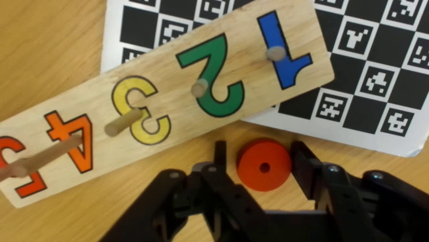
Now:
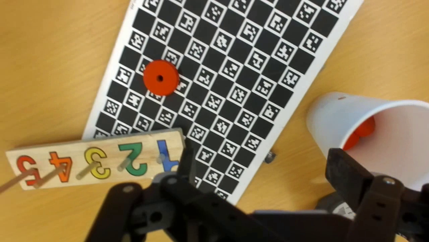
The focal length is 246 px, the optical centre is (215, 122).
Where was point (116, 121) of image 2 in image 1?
[160, 16]
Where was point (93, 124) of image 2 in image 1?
[116, 36]
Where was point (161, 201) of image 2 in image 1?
on the gripper
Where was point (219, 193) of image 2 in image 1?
[393, 115]
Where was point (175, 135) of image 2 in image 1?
out of view
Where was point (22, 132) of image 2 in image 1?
out of view
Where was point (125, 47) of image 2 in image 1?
out of view
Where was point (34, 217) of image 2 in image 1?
out of view
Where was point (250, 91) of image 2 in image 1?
out of view
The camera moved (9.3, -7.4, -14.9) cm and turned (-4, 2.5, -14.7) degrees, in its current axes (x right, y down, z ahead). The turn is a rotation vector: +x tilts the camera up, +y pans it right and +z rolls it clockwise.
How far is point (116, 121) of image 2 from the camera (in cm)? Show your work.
In image 1: (160, 16)
Lens distortion: small
With the camera's turn undone = (160, 16) rotated by (4, -2.5, 14.7) degrees = (179, -18)
Parallax in y = -18 - 121 = -139 px
Pixels from centre = -18 - 122 = -140 px
Depth = (focal length * move down - pixels from centre * move ahead) / parallax = (246 * (-7.4) - (-140) * (-14.9)) / (-139) = (-1820.4 - 2086) / (-139) = -3906.4 / (-139) = 28.1 cm
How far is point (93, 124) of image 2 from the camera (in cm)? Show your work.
In image 1: (116, 36)
Lens distortion: small
With the camera's turn undone = (116, 36) rotated by (4, -2.5, 14.7) degrees = (129, -10)
Parallax in y = -10 - 124 = -134 px
Pixels from centre = -10 - 122 = -132 px
Depth = (focal length * move down - pixels from centre * move ahead) / parallax = (246 * (-7.4) - (-132) * (-14.9)) / (-134) = (-1820.4 - 1966.8) / (-134) = -3787.2 / (-134) = 28.3 cm
